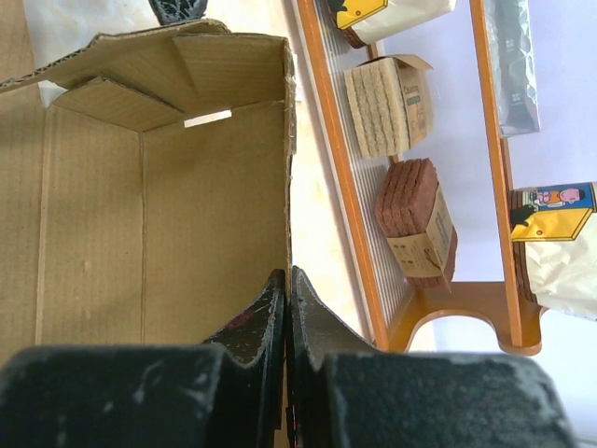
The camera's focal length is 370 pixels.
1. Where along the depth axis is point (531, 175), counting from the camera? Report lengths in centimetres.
It's roughly 55.5 cm from the lens.
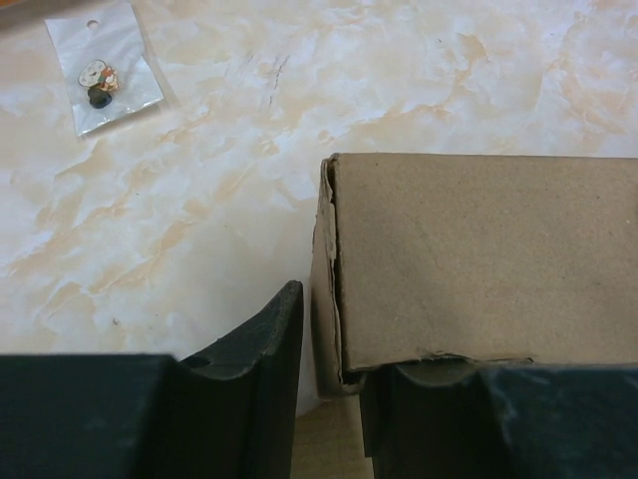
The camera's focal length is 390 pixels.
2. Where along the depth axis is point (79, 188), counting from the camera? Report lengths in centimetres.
It's roughly 17.8 cm from the lens.
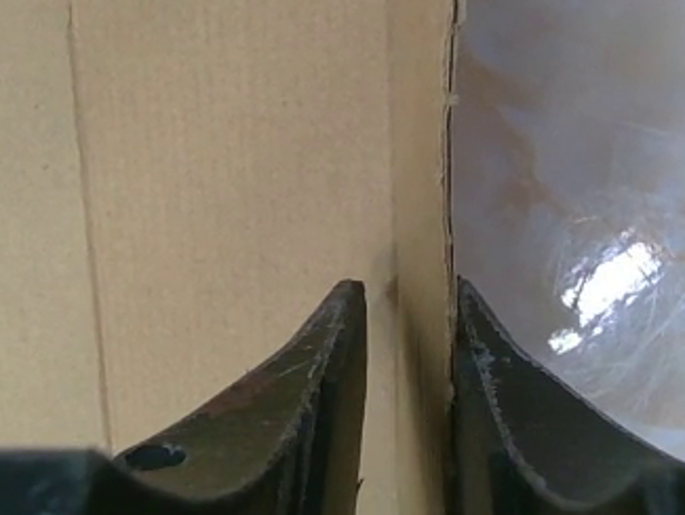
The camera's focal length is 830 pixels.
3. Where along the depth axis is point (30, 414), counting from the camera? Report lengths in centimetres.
It's roughly 21.7 cm from the lens.
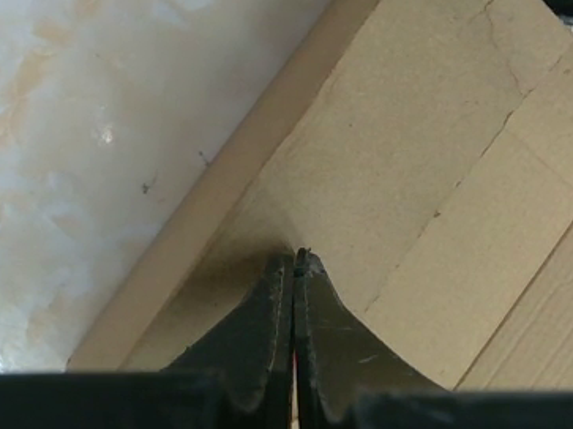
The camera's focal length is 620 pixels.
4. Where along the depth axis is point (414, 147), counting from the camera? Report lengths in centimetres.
It's roughly 15.5 cm from the lens.
